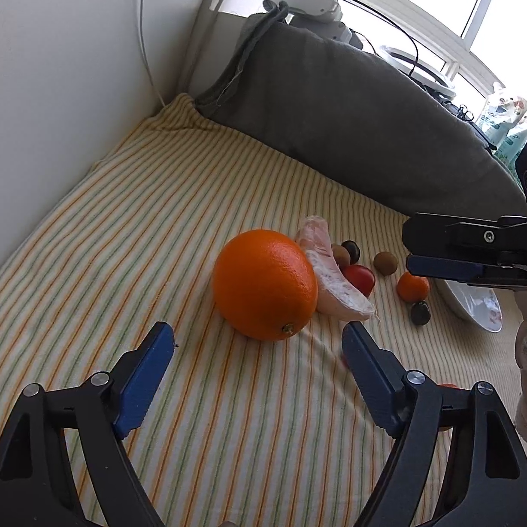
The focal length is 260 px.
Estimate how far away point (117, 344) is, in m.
0.13
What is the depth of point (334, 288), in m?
0.19
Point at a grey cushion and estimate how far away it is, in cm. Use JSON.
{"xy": [327, 103], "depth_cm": 29.9}
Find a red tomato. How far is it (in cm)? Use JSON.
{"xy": [358, 276], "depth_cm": 21.7}
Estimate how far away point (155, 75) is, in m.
0.25
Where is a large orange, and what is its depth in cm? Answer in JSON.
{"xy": [263, 276], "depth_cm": 13.7}
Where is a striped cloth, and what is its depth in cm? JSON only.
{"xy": [253, 433], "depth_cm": 12.0}
